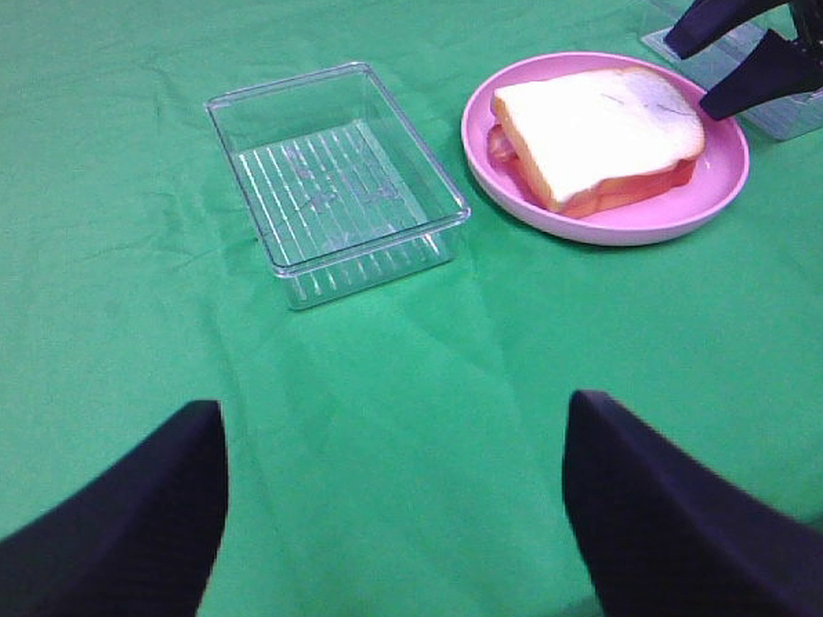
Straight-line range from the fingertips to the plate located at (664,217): 0.428m.
